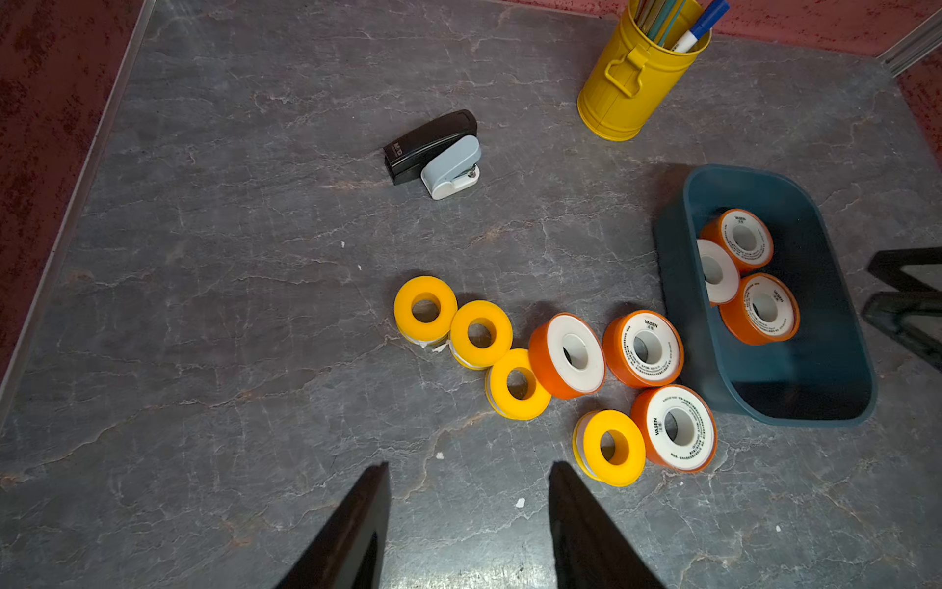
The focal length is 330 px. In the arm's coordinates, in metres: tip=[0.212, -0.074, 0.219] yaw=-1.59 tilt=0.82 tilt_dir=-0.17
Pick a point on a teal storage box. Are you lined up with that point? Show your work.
Teal storage box: pixel (795, 393)
Spot straight below the gripper: (431, 437)
Gap right in the picture ≈ 0.384 m
Gap up in the picture ≈ 0.034 m
Picture right, in the arm's axes = (cos(yaw), sin(yaw)) = (cos(-1.59), sin(-1.59)) = (-0.019, -1.000)
Picture up, in the arm's axes = (-sin(yaw), cos(yaw)) = (1.000, -0.019)
Move = gap right * picture right + gap up * picture up = 0.384 * (-0.019, -1.000) + 0.034 * (1.000, -0.019) = (0.027, -0.385) m
Target = tip + move = (0.212, -0.074) + (0.027, -0.385) = (0.239, -0.459) m
Distance to move = sqrt(0.027^2 + (-0.385)^2) = 0.386 m
Lined up (within 0.02 m)? 0.386 >= 0.02, so no
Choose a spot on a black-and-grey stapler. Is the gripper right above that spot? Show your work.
Black-and-grey stapler: pixel (437, 152)
Spot straight below the gripper: (431, 437)
Gap right in the picture ≈ -0.002 m
Gap up in the picture ≈ 0.260 m
Picture right, in the arm's axes = (cos(yaw), sin(yaw)) = (cos(-1.59), sin(-1.59)) = (-0.019, -1.000)
Picture up, in the arm's axes = (-sin(yaw), cos(yaw)) = (1.000, -0.019)
Move = gap right * picture right + gap up * picture up = -0.002 * (-0.019, -1.000) + 0.260 * (1.000, -0.019) = (0.260, -0.003) m
Target = tip + move = (0.212, -0.074) + (0.260, -0.003) = (0.472, -0.077) m
Distance to move = sqrt(0.260^2 + (-0.003)^2) = 0.260 m
Lined up (within 0.02 m)? 0.260 >= 0.02, so no
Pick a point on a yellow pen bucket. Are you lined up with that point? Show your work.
Yellow pen bucket: pixel (632, 82)
Spot straight below the gripper: (431, 437)
Gap right in the picture ≈ 0.202 m
Gap up in the picture ≈ 0.331 m
Picture right, in the arm's axes = (cos(yaw), sin(yaw)) = (cos(-1.59), sin(-1.59)) = (-0.019, -1.000)
Picture up, in the arm's axes = (-sin(yaw), cos(yaw)) = (1.000, -0.019)
Move = gap right * picture right + gap up * picture up = 0.202 * (-0.019, -1.000) + 0.331 * (1.000, -0.019) = (0.327, -0.208) m
Target = tip + move = (0.212, -0.074) + (0.327, -0.208) = (0.539, -0.282) m
Distance to move = sqrt(0.327^2 + (-0.208)^2) = 0.388 m
Lined up (within 0.02 m)? 0.388 >= 0.02, so no
